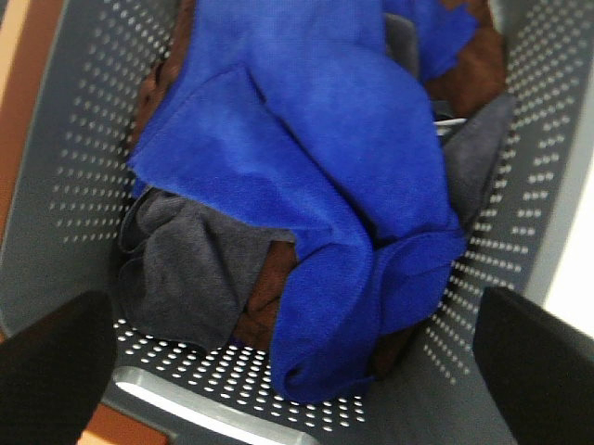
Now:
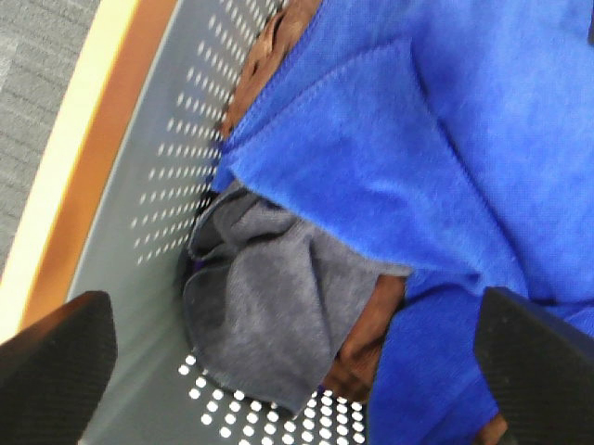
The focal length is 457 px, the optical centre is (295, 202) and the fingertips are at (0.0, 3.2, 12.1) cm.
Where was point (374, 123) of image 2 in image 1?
[228, 123]
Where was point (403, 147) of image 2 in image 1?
[251, 137]
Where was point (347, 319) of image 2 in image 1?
[248, 279]
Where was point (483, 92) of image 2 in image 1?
[293, 90]
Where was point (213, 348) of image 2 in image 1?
[137, 308]
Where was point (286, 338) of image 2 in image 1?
[198, 298]
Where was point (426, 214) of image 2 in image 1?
[280, 184]
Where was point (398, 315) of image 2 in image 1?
[291, 274]
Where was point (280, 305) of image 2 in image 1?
[188, 270]
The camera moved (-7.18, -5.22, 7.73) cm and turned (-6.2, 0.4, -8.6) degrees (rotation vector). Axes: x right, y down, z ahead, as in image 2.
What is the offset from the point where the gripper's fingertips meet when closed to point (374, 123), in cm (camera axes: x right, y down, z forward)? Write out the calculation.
Match in image 1: (228, 123)
Lens distortion: small
Corrected for the turn = (228, 123) rotated by (6.2, -0.4, 8.6) degrees = (240, 61)
Disparity in x = 240 - 374 = -134 px
Pixels from centre = 240 - 295 = -55 px
Depth = (focal length * move right - pixels from centre * move ahead) / disparity = (457 * (-7.18) - (-55) * 7.73) / (-134) = (-3281.26 - (-425.15)) / (-134) = -2856.11 / (-134) = 21.3 cm
Right of the camera = (x - centre x) * depth / focal length = (374 - 295) * 21.3 / 457 = 3.7 cm
Down from the camera = (y - centre y) * depth / focal length = (123 - 202) * 21.3 / 457 = -3.7 cm
From the fingertips = (right, down, depth) - fingertips = (3.7, -3.7, 21.3) - (0.0, 3.2, 12.1) = (3.7, -6.9, 9.2) cm
If I closed now, would that point be between the fingertips? no
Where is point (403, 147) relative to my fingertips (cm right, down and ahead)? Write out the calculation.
Match in image 1: (251, 137)
Lens distortion: small
Corrected for the turn = (251, 137) rotated by (6.2, -0.4, 8.6) degrees = (261, 79)
Disparity in x = 261 - 403 = -142 px
Pixels from centre = 261 - 295 = -34 px
Depth = (focal length * move right - pixels from centre * move ahead) / disparity = (457 * (-7.18) - (-34) * 7.73) / (-142) = (-3281.26 - (-262.82)) / (-142) = -3018.44 / (-142) = 21.3 cm
Right of the camera = (x - centre x) * depth / focal length = (403 - 295) * 21.3 / 457 = 5.0 cm
Down from the camera = (y - centre y) * depth / focal length = (147 - 202) * 21.3 / 457 = -2.6 cm
From the fingertips = (right, down, depth) - fingertips = (5.0, -2.6, 21.3) - (0.0, 3.2, 12.1) = (5.0, -5.8, 9.2) cm
If I closed now, would that point be between the fingertips? no
